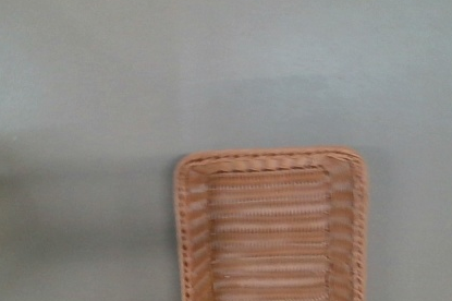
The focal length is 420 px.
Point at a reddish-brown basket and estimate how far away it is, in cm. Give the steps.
Pixel: (271, 219)
Opposite edges: (181, 272), (364, 266)
Size in pixels = √((364 − 181)² + (272 − 266)²) = 183 px
Physical size ≈ 24.1 cm
Depth = focal length × physical size ÷ size in pixels = 420 × 24.1 ÷ 183 = 55.3 cm
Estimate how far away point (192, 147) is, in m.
0.60
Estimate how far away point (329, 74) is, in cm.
56.9
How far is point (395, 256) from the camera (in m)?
0.61
